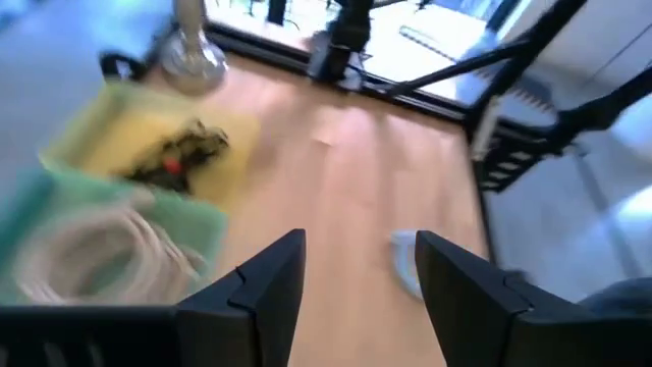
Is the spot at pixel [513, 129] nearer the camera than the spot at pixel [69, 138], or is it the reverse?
the spot at pixel [69, 138]
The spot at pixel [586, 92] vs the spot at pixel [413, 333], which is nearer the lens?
the spot at pixel [413, 333]
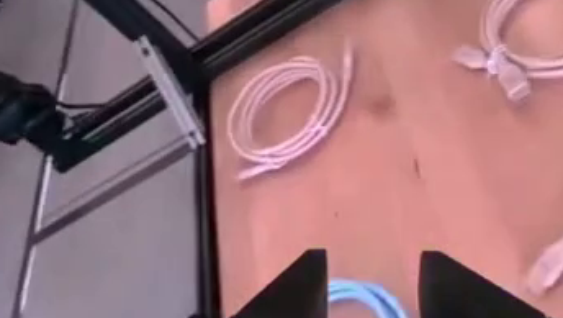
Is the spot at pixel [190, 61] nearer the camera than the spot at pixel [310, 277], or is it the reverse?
the spot at pixel [310, 277]
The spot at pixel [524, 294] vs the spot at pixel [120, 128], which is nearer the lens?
the spot at pixel [524, 294]
